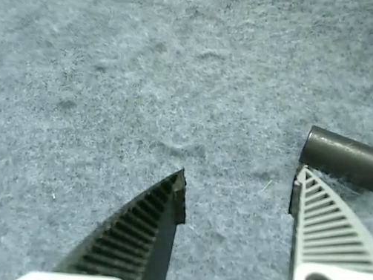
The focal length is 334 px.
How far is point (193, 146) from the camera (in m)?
0.170
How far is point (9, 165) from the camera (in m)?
0.189
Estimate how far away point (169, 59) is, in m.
0.186
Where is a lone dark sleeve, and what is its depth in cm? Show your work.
Location: (345, 159)
Edges: (339, 178), (354, 140)
Span in pixels = sqrt((354 - 339)^2 + (178 - 140)^2) = 41 px
Physical span ≈ 1.7 cm
Depth = focal length * physical span / span in pixels = 334 * 1.7 / 41 = 13.8 cm
